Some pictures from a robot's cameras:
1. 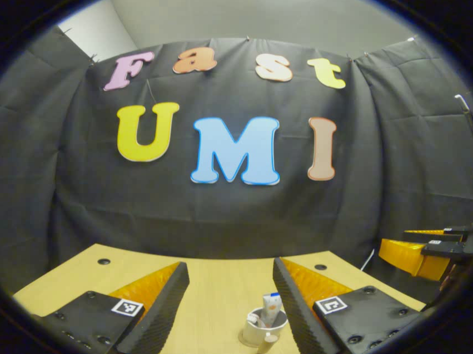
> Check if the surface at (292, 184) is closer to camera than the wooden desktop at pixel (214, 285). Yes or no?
No.
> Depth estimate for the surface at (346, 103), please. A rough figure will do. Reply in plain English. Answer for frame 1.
Maybe 0.65 m.
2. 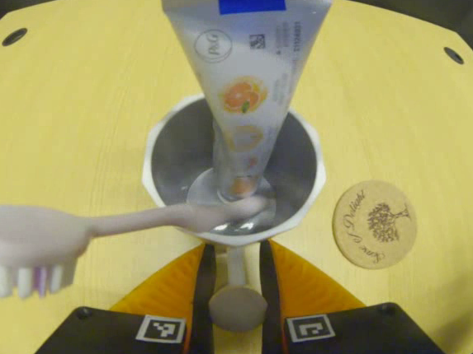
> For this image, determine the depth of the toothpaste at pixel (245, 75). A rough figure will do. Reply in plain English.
That's 0.07 m.
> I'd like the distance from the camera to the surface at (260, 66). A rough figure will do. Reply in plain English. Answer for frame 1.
0.64 m, roughly.
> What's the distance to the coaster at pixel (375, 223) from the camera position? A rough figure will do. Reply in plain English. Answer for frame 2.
Close to 0.23 m.
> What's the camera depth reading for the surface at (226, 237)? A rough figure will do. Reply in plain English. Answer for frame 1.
The camera is 0.64 m from the surface at (226, 237).
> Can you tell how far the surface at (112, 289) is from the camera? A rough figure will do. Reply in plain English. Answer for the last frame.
0.19 m from the camera.
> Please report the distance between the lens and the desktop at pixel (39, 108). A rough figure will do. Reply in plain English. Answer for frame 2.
Estimated at 0.24 m.
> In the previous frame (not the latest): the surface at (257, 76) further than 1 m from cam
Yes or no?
No.
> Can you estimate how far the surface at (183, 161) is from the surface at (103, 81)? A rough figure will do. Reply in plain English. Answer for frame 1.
approx 0.73 m
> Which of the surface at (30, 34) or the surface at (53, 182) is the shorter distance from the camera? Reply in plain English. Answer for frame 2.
The surface at (53, 182) is nearer the lens.
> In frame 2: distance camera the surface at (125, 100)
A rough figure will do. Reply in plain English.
Somewhere near 0.25 m.
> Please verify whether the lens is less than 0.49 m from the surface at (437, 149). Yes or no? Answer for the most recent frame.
Yes.
